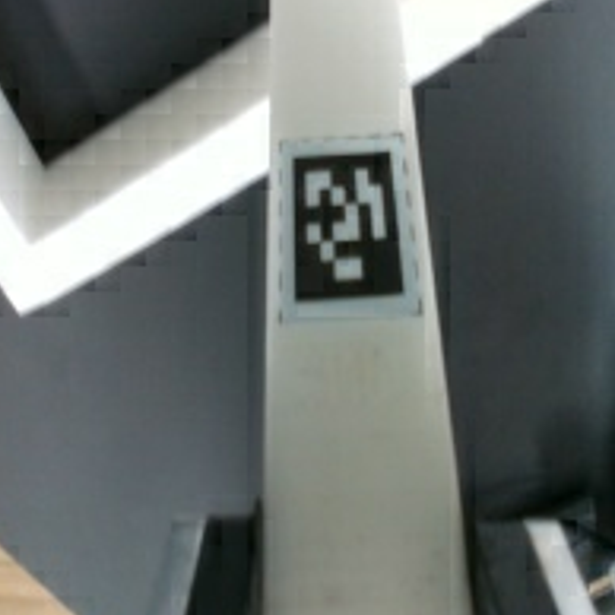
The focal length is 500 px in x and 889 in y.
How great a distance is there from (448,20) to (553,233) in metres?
0.147

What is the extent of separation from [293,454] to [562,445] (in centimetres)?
40.4

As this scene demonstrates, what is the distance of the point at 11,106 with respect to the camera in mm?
232

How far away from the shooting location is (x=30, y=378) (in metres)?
0.312

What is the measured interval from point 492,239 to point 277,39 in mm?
231

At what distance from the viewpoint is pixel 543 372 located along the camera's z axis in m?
0.368

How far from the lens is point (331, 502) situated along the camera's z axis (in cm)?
7.7

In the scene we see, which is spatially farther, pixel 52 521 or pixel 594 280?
pixel 52 521

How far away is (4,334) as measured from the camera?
11.60 inches

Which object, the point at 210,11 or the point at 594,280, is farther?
the point at 594,280

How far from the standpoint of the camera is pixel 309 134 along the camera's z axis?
0.097 metres

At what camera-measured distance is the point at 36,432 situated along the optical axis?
0.336 metres

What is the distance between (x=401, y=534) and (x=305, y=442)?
0.055 ft

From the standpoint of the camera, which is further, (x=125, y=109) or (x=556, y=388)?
(x=556, y=388)

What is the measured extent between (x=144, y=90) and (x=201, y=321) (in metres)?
0.095

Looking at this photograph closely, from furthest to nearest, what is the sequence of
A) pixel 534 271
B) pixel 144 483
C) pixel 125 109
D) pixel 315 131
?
pixel 144 483
pixel 534 271
pixel 125 109
pixel 315 131

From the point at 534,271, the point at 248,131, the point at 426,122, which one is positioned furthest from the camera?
the point at 534,271

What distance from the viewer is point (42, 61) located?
22.4cm

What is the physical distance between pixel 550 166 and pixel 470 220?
0.153 feet

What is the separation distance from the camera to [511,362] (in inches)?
14.13

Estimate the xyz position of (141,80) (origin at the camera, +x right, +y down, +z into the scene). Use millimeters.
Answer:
(-77, -59, 233)

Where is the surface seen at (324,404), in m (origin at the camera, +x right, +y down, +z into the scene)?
(0.003, 0.009, 0.081)

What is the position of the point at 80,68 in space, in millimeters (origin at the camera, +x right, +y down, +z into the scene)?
(-101, -60, 227)
